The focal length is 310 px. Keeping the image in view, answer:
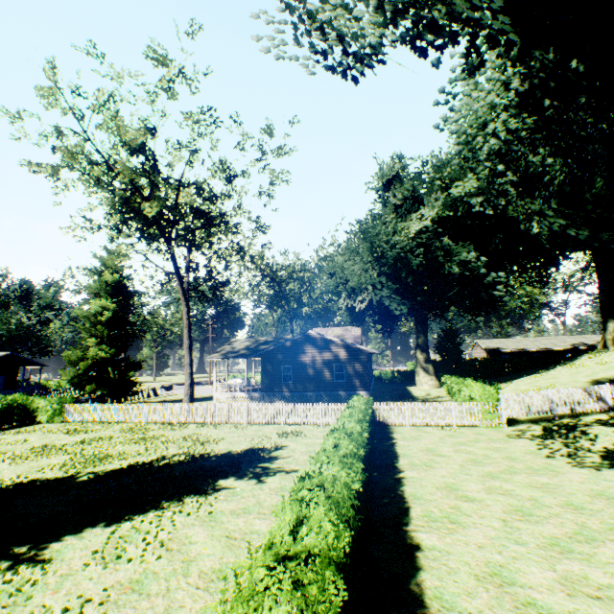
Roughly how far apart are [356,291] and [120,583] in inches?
1180

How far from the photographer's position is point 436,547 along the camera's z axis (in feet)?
21.5

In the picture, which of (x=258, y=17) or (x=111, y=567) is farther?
(x=258, y=17)

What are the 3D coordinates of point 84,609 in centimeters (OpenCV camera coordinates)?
(-375, 511, 519)

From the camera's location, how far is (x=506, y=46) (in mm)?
6930

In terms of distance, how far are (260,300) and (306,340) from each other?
2622cm

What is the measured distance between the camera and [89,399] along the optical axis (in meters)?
29.6

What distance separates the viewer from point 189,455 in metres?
13.6

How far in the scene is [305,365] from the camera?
2892 cm

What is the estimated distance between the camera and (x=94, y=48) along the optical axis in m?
15.3

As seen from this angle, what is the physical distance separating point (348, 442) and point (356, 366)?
65.3 ft

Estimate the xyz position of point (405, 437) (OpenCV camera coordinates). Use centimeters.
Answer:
(492, 656, 1537)

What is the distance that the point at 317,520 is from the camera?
4.45m

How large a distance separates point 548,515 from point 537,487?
1.84 m

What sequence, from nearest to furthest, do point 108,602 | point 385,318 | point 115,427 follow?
1. point 108,602
2. point 115,427
3. point 385,318

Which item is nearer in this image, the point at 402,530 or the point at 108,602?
the point at 108,602

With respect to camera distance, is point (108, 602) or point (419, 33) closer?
point (108, 602)

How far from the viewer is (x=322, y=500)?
5059 mm

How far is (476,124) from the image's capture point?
11.7m

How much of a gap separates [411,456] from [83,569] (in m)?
10.8

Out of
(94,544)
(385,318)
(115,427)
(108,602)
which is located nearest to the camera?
(108,602)

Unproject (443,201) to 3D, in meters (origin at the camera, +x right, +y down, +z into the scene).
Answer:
(11.47, -8.82, 25.77)

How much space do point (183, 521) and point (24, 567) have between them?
3.10 m
